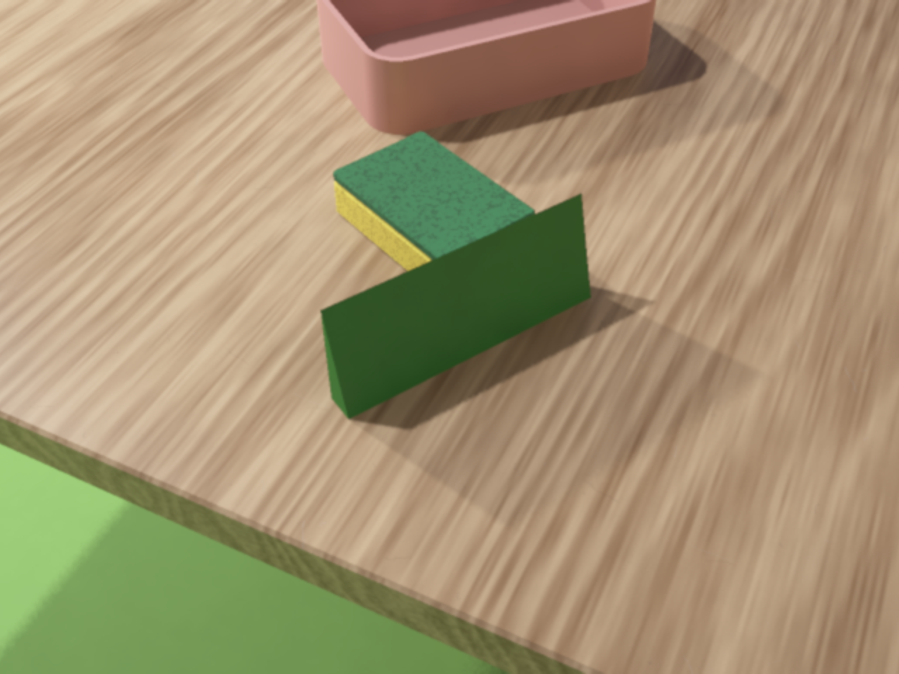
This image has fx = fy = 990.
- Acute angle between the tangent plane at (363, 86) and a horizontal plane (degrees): 90
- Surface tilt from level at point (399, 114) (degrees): 90
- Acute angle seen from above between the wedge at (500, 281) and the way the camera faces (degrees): 55
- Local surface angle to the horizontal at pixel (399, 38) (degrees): 0
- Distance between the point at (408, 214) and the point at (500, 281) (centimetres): 7.3
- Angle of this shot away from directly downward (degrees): 45
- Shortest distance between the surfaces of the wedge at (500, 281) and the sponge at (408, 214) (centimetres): 2.4
